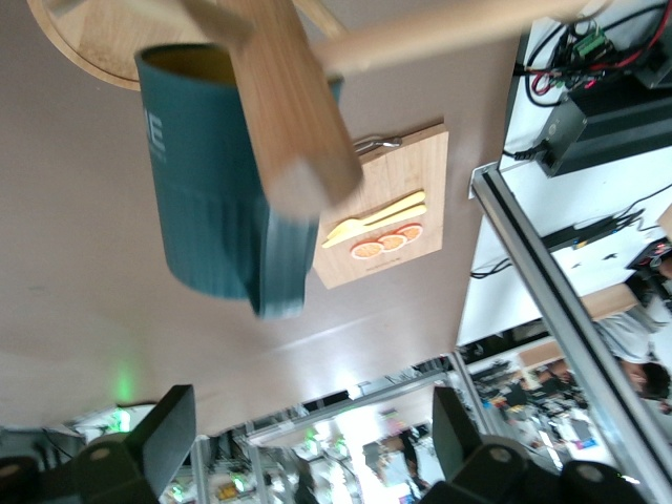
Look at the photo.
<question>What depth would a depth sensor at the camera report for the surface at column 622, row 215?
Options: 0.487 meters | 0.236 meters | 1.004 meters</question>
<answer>1.004 meters</answer>
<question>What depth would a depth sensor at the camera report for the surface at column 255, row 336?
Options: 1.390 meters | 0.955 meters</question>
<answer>0.955 meters</answer>
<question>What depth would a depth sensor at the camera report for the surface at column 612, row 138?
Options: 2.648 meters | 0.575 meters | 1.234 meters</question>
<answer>0.575 meters</answer>
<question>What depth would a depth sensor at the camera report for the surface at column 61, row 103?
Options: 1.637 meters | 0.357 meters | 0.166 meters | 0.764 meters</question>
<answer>0.357 meters</answer>
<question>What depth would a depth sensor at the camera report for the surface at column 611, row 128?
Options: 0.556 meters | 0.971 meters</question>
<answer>0.556 meters</answer>
